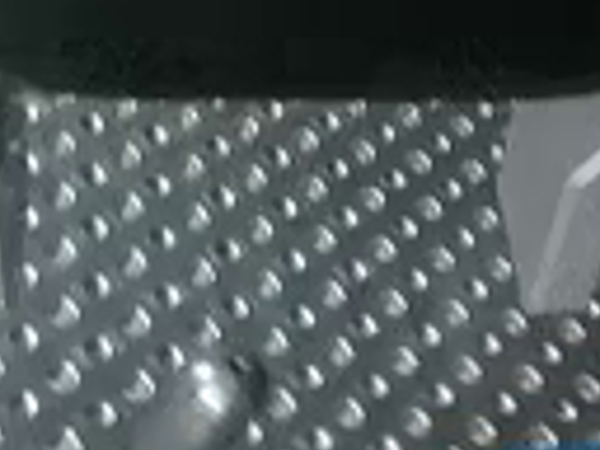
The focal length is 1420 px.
Depth of the surface at 194,311 from the viewer?
[A] 0.694m
[B] 0.389m
=> B
Tell me the distance from the camera to the surface at 53,157.
[A] 0.404m
[B] 0.106m
[C] 0.054m
[D] 0.207m
=> A
Depth reading at the surface at 433,311?
[A] 1.268m
[B] 0.881m
[C] 0.425m
[D] 0.612m
=> C
